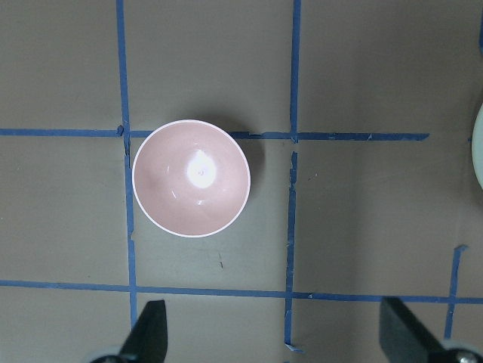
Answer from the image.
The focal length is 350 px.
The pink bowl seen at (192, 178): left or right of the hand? Left
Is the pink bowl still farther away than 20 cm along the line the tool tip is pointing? Yes
